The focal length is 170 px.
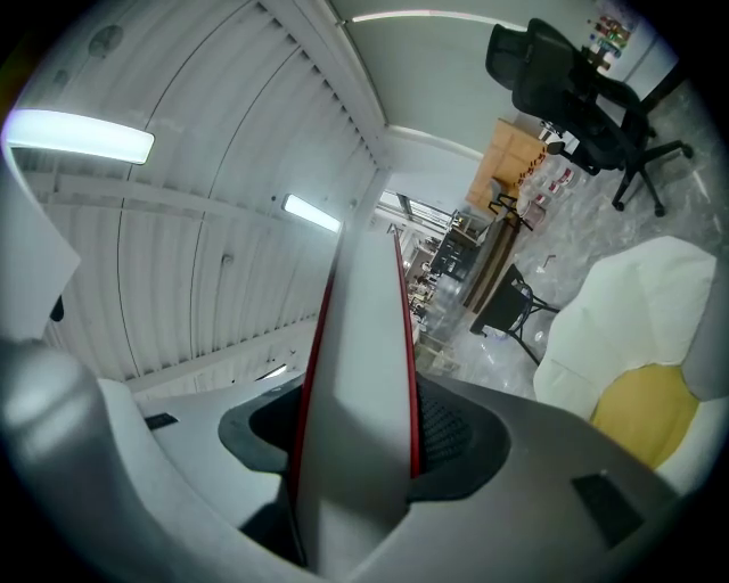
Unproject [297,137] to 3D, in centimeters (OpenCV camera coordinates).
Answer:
(-72.5, -175.9, 152.8)

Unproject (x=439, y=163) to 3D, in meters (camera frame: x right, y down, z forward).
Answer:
(1.283, -2.071, 2.301)

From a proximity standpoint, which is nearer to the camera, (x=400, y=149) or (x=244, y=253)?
(x=244, y=253)

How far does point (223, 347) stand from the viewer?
1999 mm

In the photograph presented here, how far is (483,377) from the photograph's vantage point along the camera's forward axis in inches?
57.60

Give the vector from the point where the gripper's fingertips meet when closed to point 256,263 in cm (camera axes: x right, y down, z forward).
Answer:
(-131.9, -38.4, 188.1)

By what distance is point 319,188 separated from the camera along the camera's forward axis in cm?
228.0

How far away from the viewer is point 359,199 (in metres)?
3.33

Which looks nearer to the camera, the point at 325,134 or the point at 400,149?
the point at 325,134

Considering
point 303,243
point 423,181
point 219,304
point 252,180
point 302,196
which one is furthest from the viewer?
point 423,181

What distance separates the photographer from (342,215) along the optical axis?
3.12 m

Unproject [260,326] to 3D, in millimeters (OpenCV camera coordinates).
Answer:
(-1640, 601, 2544)

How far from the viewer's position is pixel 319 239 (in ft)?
9.47

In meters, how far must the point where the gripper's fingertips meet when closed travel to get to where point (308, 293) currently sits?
3.45

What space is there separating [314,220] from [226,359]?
2276 mm

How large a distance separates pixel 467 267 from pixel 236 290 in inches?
176.48

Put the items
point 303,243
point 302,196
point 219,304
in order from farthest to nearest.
1. point 303,243
2. point 302,196
3. point 219,304

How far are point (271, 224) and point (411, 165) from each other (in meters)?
2.70

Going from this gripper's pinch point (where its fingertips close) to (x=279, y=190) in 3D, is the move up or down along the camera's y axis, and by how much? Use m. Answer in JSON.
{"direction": "up", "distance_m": 1.221}

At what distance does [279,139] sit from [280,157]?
0.663ft

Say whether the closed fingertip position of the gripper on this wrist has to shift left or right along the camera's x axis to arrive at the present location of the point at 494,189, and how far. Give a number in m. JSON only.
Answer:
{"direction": "right", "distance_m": 1.863}

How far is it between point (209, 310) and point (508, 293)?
8.963 feet

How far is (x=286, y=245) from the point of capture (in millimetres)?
2291

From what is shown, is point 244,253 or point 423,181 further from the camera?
point 423,181

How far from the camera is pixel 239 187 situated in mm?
1338

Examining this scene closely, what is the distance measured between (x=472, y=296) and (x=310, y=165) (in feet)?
10.94

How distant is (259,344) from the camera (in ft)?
8.33
